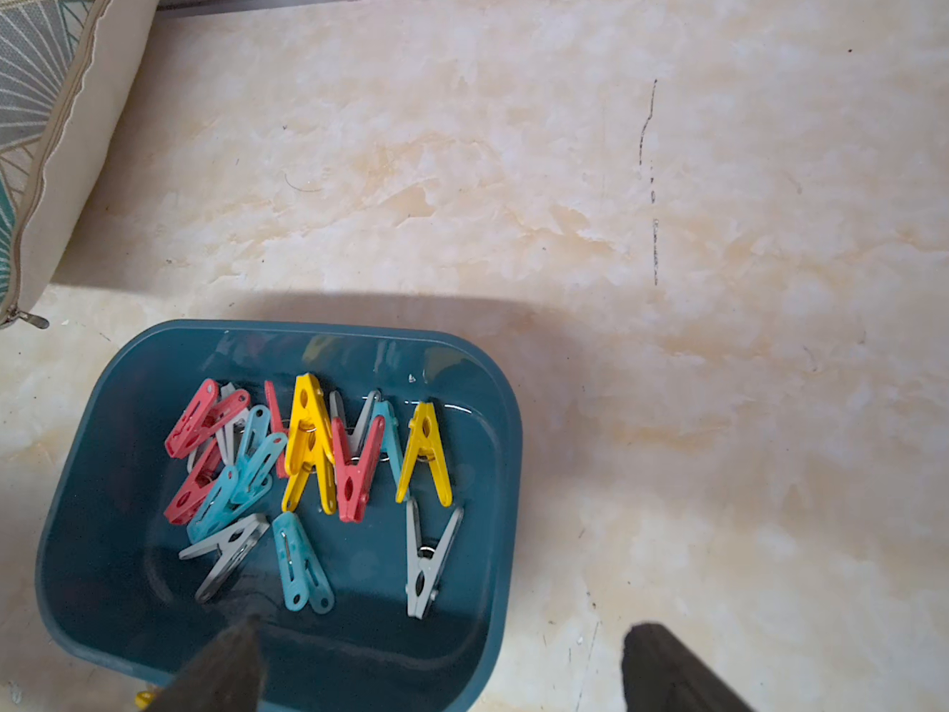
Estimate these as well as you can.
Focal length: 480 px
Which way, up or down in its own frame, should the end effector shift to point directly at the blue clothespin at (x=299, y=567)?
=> down
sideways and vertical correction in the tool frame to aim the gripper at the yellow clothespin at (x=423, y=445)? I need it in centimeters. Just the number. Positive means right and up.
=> -0.7, -5.5
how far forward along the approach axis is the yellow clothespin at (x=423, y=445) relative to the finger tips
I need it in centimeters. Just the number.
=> 16.5
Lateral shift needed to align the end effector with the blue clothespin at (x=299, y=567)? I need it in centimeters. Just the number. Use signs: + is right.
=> -7.3
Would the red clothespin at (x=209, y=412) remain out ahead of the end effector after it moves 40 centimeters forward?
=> no
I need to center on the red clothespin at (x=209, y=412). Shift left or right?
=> left
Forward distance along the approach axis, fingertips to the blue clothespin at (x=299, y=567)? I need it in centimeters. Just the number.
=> 13.0
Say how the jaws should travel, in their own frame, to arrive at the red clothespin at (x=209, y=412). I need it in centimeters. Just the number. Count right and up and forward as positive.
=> -14.3, -5.7, 20.2
